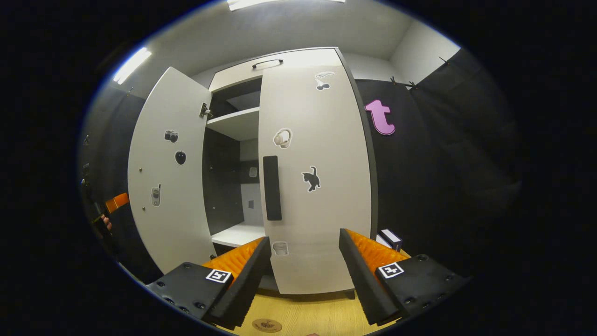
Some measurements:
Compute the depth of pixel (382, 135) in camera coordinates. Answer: 80.1 cm
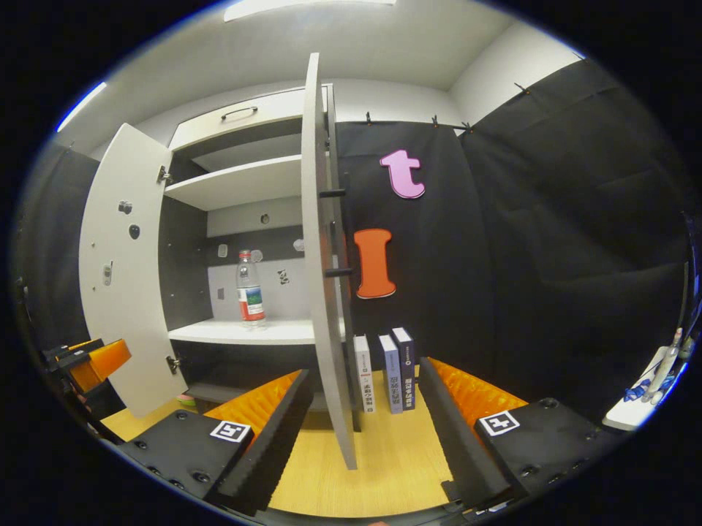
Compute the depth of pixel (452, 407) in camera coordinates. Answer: 8.0 cm
